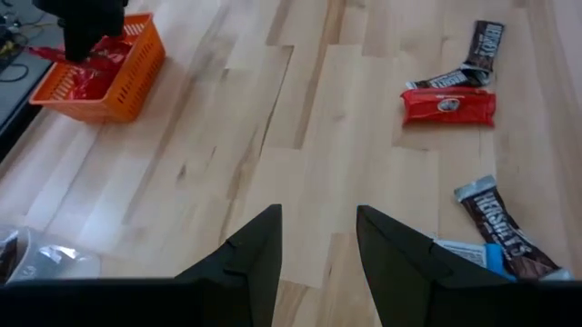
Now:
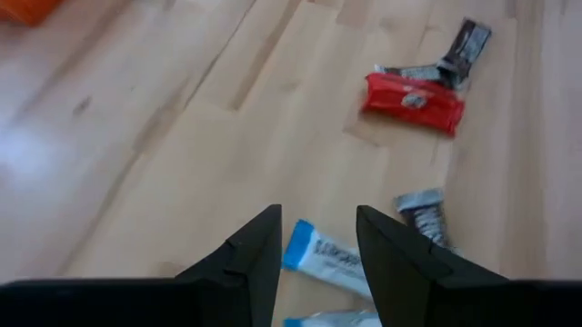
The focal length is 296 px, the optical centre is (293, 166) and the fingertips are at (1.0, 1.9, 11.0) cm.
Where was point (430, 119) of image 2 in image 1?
[468, 116]
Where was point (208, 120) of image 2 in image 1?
[280, 161]
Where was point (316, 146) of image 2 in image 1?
[372, 163]
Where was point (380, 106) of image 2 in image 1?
[420, 117]
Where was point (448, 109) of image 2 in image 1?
[482, 104]
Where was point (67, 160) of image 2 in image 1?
[182, 217]
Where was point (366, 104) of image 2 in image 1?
[407, 118]
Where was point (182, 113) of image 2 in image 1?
[258, 161]
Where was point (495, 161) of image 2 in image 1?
[538, 139]
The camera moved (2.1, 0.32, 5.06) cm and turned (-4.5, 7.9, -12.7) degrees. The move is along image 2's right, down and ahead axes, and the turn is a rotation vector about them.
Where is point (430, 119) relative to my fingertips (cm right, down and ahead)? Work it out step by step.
Same point in image 1: (468, 116)
Lens distortion: small
Corrected for the turn = (468, 116) rotated by (4.5, -7.9, 12.7) degrees = (427, 130)
Disparity in y = 130 - 119 = 11 px
Pixels from centre = 130 - 166 = -36 px
Depth = (focal length * move down - pixels from centre * move ahead) / disparity = (296 * 0.32 - (-36) * 5.06) / 11 = (94.72 - (-182.16)) / 11 = 276.88 / 11 = 25.2 cm
Right of the camera = (x - centre x) * depth / focal length = (430 - 293) * 25.2 / 296 = 11.7 cm
Down from the camera = (y - centre y) * depth / focal length = (119 - 166) * 25.2 / 296 = -4.0 cm
From the fingertips = (right, down, depth) - fingertips = (11.7, -4.0, 25.2) - (1.0, 1.9, 11.0) = (10.7, -5.9, 14.2) cm
Between the fingers? no
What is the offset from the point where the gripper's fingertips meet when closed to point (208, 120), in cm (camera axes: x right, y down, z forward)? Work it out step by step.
Same point in image 1: (280, 161)
Lens distortion: small
Corrected for the turn = (280, 161) rotated by (4.5, -7.9, 12.7) degrees = (243, 130)
Disparity in x = 243 - 208 = 35 px
Pixels from centre = 243 - 293 = -50 px
Depth = (focal length * move right - pixels from centre * move ahead) / disparity = (296 * 2.1 - (-50) * 5.06) / 35 = (621.6 - (-253)) / 35 = 874.6 / 35 = 25.0 cm
Right of the camera = (x - centre x) * depth / focal length = (208 - 293) * 25.0 / 296 = -7.2 cm
Down from the camera = (y - centre y) * depth / focal length = (120 - 166) * 25.0 / 296 = -3.9 cm
From the fingertips = (right, down, depth) - fingertips = (-7.2, -3.9, 25.0) - (1.0, 1.9, 11.0) = (-8.2, -5.8, 14.0) cm
Between the fingers? no
